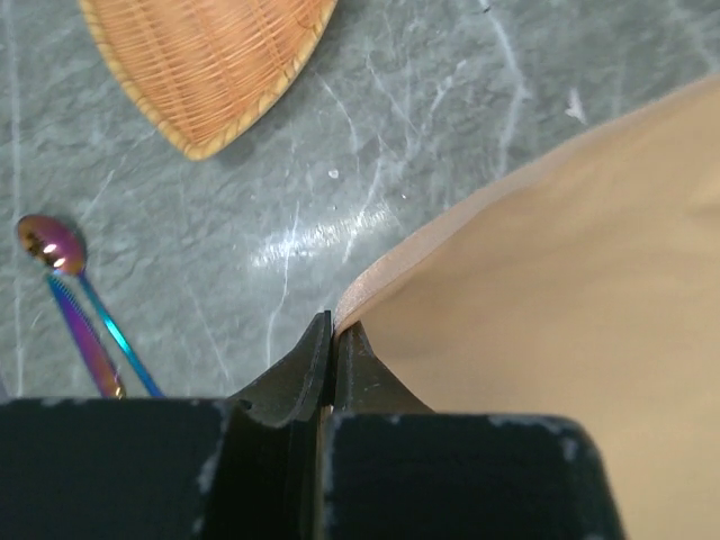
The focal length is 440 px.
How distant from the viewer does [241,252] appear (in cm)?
34.0

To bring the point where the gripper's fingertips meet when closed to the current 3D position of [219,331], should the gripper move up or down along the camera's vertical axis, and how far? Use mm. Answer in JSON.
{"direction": "down", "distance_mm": 29}

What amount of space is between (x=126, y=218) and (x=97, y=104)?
0.092 meters

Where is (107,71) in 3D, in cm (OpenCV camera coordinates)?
(-19.5, -15.6, 33.8)

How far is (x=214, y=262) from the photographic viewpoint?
34.3 cm

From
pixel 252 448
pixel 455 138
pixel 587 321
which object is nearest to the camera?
pixel 252 448

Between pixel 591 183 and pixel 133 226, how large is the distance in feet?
1.055

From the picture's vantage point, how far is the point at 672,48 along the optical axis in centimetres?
29.7

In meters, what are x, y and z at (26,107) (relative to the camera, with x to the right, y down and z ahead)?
(-0.265, -0.132, 0.347)

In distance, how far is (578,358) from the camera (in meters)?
0.237

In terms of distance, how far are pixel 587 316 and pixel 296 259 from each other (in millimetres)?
201

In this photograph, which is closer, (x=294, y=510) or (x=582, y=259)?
(x=294, y=510)

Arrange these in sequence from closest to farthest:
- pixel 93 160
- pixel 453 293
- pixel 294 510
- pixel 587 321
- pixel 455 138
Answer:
pixel 294 510
pixel 453 293
pixel 587 321
pixel 455 138
pixel 93 160

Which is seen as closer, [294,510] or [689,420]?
[294,510]

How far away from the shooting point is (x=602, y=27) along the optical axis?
0.300 metres

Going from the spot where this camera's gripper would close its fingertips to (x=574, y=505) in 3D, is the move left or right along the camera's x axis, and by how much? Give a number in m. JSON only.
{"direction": "right", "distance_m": 0.020}

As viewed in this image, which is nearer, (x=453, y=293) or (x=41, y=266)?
(x=453, y=293)

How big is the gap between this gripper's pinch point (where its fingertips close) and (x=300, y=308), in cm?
19.4

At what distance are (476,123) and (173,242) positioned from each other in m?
0.246

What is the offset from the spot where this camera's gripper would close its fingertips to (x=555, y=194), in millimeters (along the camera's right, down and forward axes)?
(100, -55, 60)

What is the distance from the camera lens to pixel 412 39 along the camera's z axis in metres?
0.314

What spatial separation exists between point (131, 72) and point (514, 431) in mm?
366

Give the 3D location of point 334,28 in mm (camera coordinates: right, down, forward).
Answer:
(-17, -178, 318)

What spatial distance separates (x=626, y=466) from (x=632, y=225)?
136 millimetres

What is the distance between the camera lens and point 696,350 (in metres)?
0.236

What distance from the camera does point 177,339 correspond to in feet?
1.155

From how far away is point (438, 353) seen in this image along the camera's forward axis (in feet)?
0.730
